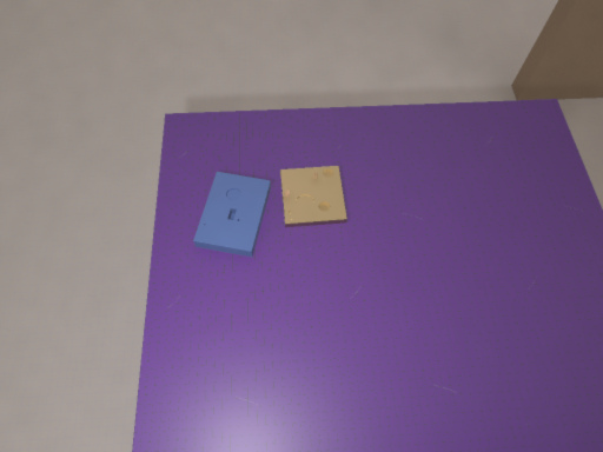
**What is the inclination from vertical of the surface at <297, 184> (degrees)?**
90

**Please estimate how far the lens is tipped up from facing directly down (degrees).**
28

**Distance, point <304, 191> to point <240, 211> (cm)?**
15

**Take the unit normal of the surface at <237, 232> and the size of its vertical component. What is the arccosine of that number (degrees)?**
0

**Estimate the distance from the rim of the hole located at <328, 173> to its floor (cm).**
1

